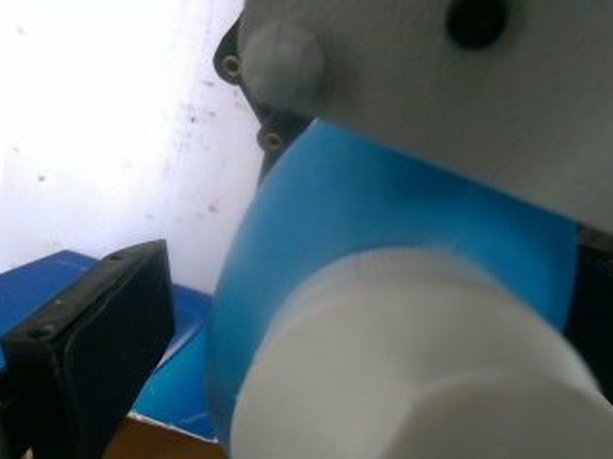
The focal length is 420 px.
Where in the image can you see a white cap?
(410, 373)

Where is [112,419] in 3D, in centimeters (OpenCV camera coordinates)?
(-3.6, 3.5, 7.7)

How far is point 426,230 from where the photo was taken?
6.4 centimetres

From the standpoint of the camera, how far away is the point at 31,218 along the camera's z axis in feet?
1.26

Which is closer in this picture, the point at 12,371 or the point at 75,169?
the point at 12,371

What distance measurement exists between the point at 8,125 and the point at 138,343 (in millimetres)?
375

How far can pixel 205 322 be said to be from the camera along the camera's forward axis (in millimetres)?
335

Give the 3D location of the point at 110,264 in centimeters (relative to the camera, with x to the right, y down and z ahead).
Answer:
(-4.1, 0.7, 8.7)

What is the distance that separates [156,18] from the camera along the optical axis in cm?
33.3

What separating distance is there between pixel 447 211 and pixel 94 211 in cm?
37.7

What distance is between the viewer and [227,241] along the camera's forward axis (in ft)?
1.22

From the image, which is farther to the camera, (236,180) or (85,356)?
(236,180)

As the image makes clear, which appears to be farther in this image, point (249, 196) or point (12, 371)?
point (249, 196)

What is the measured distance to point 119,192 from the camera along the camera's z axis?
1.214 ft

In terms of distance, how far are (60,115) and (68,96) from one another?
1.8cm

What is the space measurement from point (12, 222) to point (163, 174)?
154 millimetres

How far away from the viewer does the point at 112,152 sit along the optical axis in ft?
1.19

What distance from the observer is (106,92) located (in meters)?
0.35
